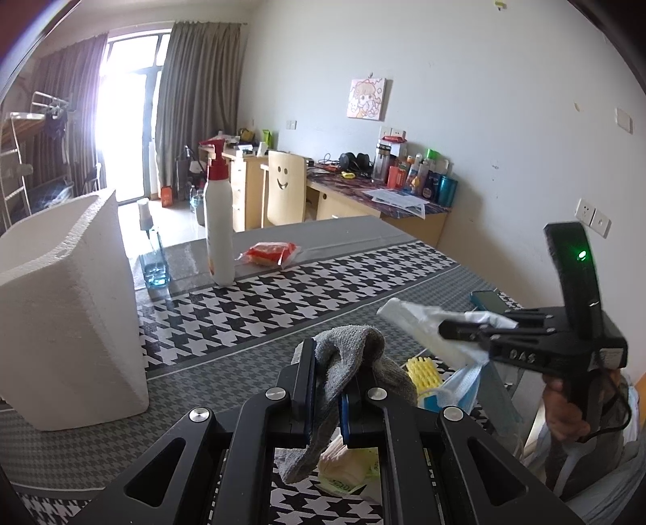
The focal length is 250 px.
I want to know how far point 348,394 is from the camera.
8.1 cm
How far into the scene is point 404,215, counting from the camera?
78.1 cm
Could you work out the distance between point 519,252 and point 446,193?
44.9 cm
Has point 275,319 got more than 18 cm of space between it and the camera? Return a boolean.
True
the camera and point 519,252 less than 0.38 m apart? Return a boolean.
False
